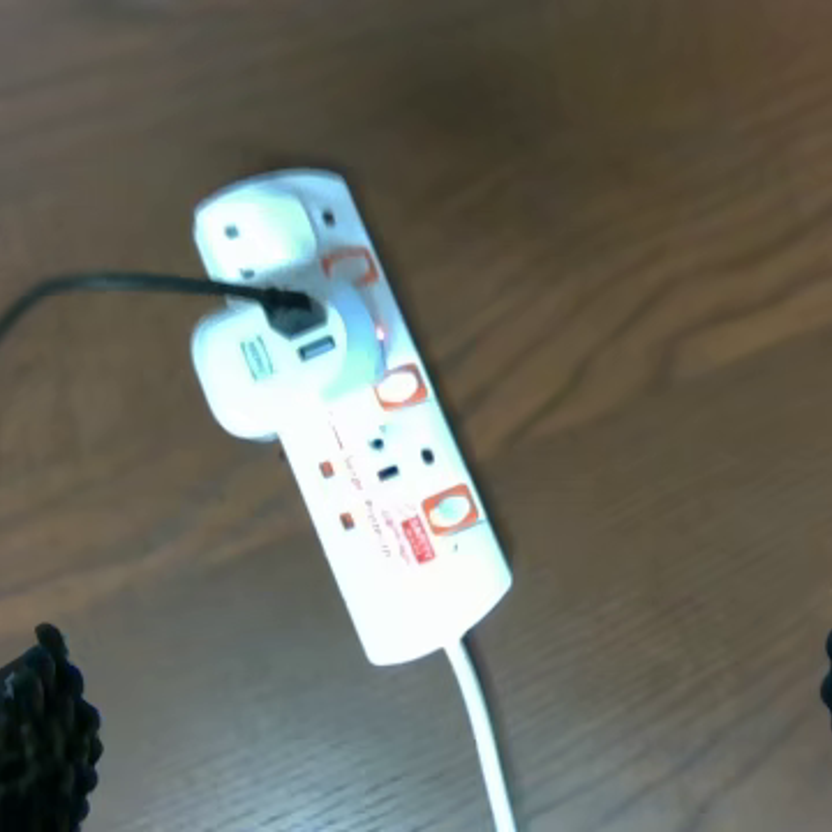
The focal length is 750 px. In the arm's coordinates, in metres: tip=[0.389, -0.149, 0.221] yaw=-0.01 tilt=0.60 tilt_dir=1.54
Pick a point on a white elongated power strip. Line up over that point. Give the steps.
White elongated power strip: at (317, 384)
Where the gripper would land: (428, 589)
Error right in the image: about -0.042 m
Error up in the image: about 0.076 m
Image right, in the arm's axes = (cos(yaw), sin(yaw)) = (cos(-0.01), sin(-0.01)) = (1.000, -0.010)
Image up, in the arm's axes = (-sin(yaw), cos(yaw)) = (0.010, 1.000)
Move = error right * image right + error up * image up = -0.042 * (1.000, -0.010) + 0.076 * (0.010, 1.000) = (-0.041, 0.076) m
Target = tip + move = (0.389, -0.149) + (-0.041, 0.076) = (0.348, -0.073) m
Length of the move = sqrt((-0.041)^2 + 0.076^2) = 0.086 m
Lined up before the move (within 0.02 m)? 0.086 >= 0.02, so no
